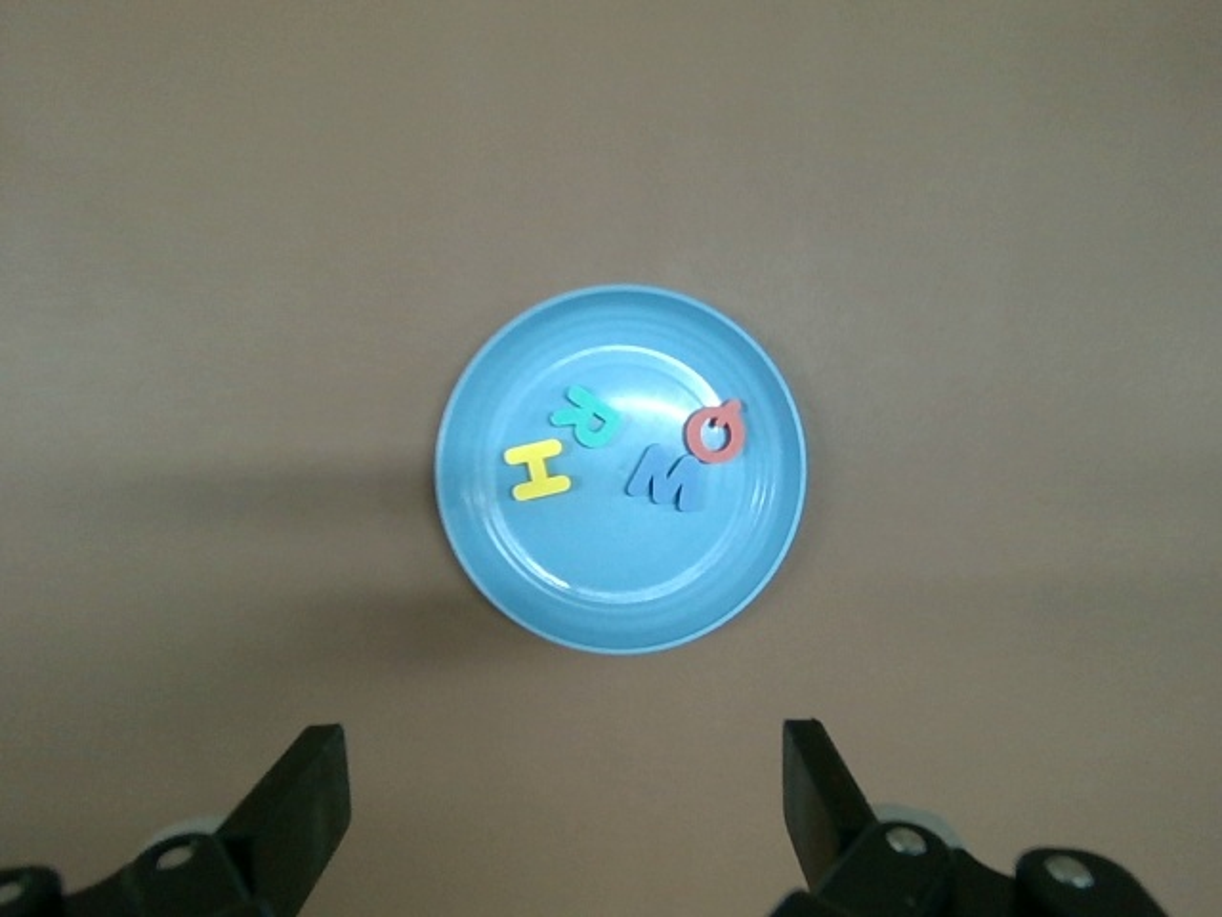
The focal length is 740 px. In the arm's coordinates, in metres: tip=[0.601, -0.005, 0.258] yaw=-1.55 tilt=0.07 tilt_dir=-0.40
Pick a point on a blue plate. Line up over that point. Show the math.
Blue plate: pixel (621, 516)
Going straight down, the gripper lands at: (579, 544)
Gap right in the image ~ 0.024 m
Gap up in the image ~ 0.015 m
Image right, in the arm's axes = (cos(yaw), sin(yaw)) = (cos(-1.55), sin(-1.55)) = (0.021, -1.000)
Image up, in the arm's axes = (-sin(yaw), cos(yaw)) = (1.000, 0.021)
Move = gap right * image right + gap up * image up = 0.024 * (0.021, -1.000) + 0.015 * (1.000, 0.021) = (0.016, -0.024) m
New position = tip + move = (0.601, -0.005) + (0.016, -0.024) = (0.617, -0.029) m
Length of the move = sqrt(0.016**2 + (-0.024)**2) = 0.029 m
Lined up already (within 0.02 m)? 0.029 >= 0.02, so no
